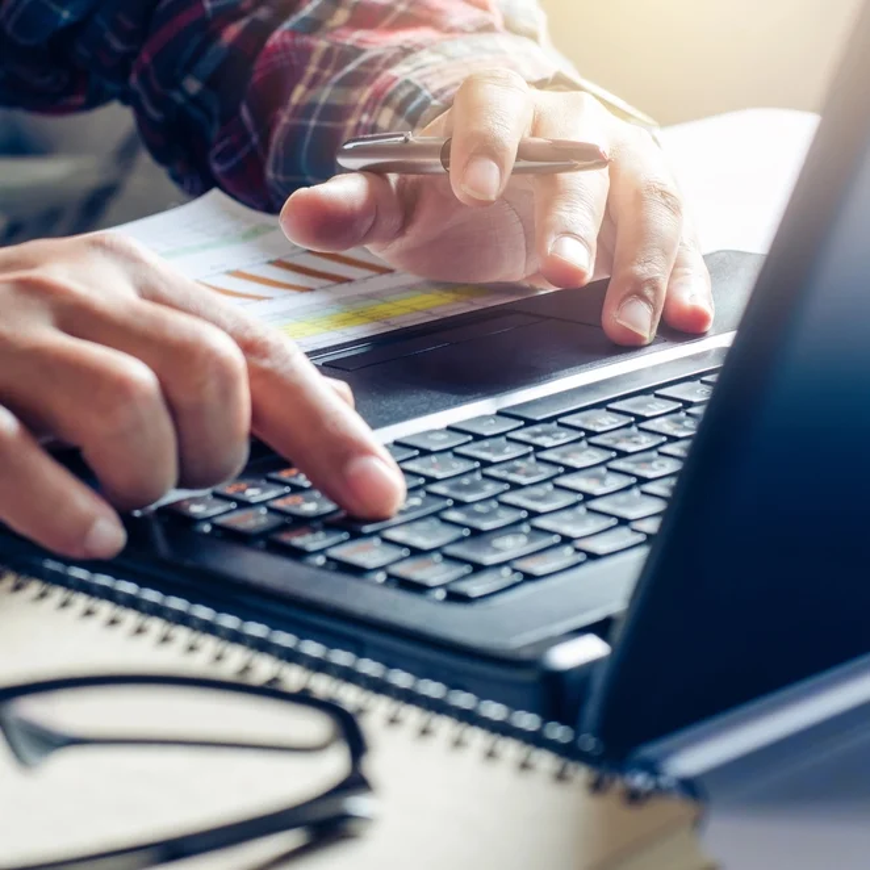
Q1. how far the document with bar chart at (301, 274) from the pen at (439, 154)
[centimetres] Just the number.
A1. 9.7

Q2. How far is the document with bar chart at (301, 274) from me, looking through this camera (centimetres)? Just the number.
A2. 95.2

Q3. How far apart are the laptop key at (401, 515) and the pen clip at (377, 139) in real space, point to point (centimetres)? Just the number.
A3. 35.6

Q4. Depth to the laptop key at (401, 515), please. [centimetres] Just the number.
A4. 65.0

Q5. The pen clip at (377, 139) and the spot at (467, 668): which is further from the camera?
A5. pen clip at (377, 139)

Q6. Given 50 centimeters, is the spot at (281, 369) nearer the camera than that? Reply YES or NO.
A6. NO.

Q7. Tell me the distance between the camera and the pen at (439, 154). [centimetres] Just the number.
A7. 93.3

